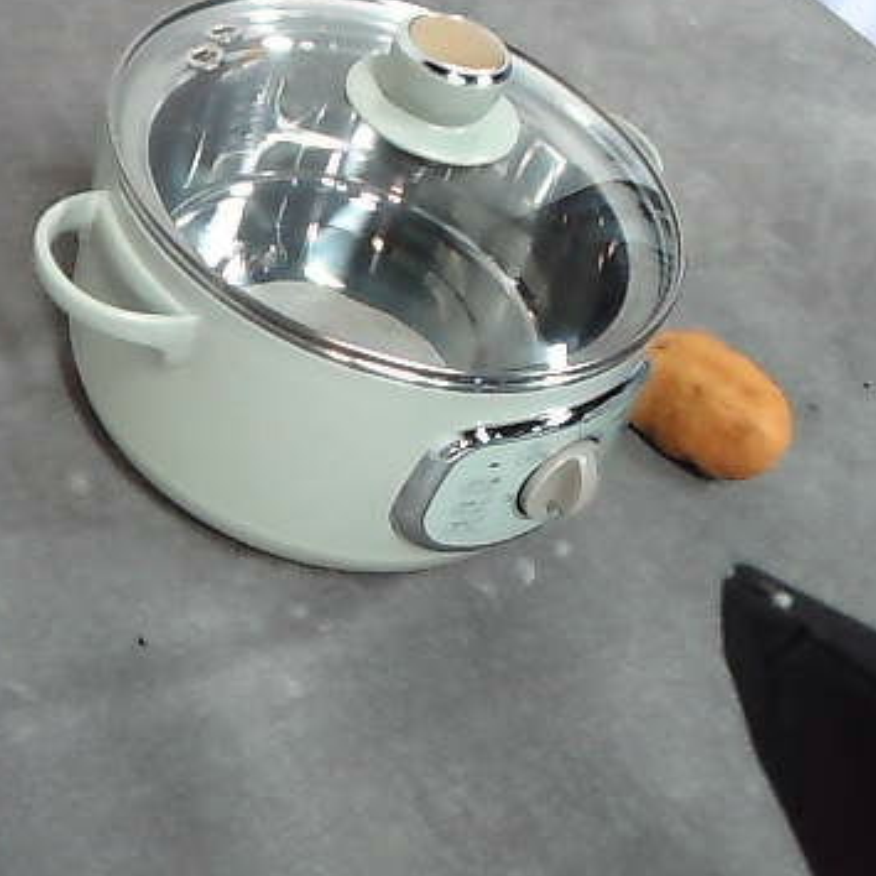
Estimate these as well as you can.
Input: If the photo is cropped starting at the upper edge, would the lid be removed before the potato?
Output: Yes
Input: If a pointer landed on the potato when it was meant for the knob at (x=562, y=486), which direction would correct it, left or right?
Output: Left
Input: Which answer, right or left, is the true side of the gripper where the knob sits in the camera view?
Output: Right
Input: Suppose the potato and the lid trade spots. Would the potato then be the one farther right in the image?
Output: No
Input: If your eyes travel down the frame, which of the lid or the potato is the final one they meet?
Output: The potato
